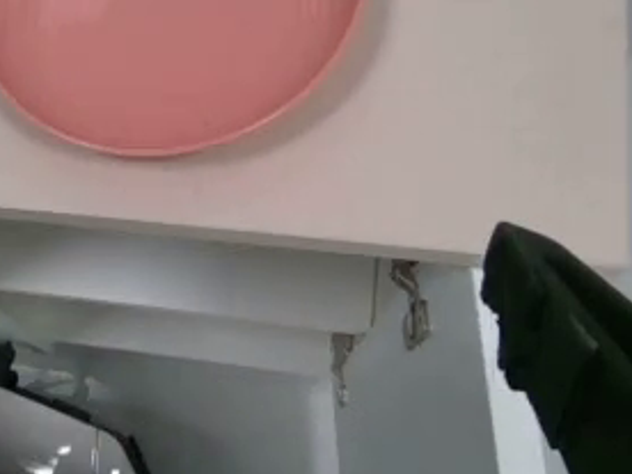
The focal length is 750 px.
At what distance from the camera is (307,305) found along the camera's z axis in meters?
0.658

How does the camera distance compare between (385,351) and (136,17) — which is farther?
(385,351)

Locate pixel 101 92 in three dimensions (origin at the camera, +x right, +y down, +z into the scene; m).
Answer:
(-0.095, -0.063, 0.318)

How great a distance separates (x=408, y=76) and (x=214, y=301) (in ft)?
1.242

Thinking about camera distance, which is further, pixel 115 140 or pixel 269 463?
pixel 269 463

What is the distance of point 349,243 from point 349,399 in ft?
1.780

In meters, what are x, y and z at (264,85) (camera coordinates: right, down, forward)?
(-0.023, -0.063, 0.317)

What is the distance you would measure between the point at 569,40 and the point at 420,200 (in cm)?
9.2

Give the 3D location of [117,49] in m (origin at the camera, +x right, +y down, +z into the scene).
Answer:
(-0.089, -0.084, 0.326)

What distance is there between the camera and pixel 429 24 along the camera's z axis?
0.332 meters

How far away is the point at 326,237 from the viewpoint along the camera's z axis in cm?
30.3

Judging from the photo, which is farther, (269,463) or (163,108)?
(269,463)

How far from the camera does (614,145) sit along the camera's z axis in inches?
12.58

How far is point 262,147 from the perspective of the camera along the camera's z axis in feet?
1.029

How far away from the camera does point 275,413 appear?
39.16 inches

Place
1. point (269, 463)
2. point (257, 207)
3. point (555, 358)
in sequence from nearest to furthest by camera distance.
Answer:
1. point (555, 358)
2. point (257, 207)
3. point (269, 463)

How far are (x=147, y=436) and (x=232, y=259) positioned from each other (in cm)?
44.6

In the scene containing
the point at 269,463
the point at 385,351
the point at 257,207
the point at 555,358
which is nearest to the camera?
the point at 555,358

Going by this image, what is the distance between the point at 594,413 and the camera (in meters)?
0.105

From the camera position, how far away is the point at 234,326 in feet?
3.015

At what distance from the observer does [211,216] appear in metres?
0.304

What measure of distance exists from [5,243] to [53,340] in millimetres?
298

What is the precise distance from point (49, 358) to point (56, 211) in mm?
782
